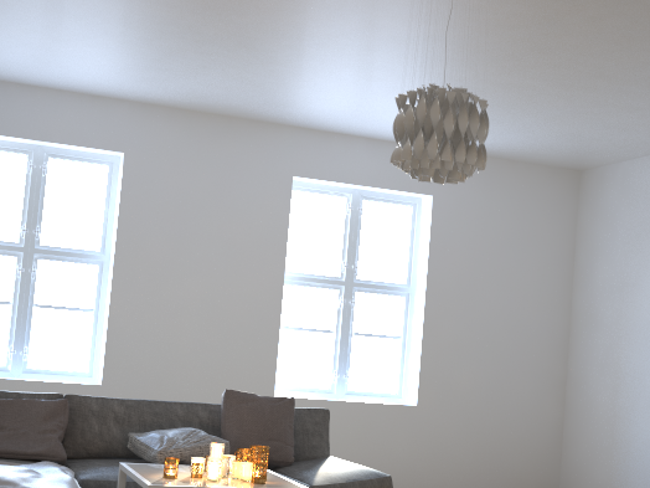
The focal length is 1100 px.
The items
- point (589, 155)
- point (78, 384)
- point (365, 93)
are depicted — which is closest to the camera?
point (365, 93)

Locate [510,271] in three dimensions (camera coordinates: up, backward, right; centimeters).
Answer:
(-23, -917, 155)

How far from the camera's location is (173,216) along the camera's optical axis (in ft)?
27.1

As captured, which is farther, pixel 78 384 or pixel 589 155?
pixel 589 155

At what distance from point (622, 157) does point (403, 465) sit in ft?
9.85

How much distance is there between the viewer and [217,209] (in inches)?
330

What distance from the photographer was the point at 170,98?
800 centimetres

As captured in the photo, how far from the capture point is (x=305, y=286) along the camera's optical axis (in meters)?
8.81

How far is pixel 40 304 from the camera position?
8.15 m

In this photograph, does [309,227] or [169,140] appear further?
[309,227]

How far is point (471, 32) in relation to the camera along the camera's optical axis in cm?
578

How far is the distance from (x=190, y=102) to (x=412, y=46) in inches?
95.7

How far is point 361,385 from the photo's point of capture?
8937 mm

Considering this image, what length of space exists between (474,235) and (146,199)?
8.90ft

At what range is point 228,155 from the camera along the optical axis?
332 inches

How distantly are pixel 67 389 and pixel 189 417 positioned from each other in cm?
232

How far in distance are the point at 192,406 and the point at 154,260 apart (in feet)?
8.01

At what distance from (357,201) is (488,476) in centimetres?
250

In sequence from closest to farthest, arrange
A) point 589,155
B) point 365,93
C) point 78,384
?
point 365,93
point 78,384
point 589,155

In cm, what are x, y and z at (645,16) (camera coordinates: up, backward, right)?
(109, -528, 154)

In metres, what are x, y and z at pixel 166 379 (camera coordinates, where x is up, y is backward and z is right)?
(-1.00, -8.17, -1.17)

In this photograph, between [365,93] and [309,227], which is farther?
[309,227]

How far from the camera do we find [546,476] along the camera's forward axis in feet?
30.1
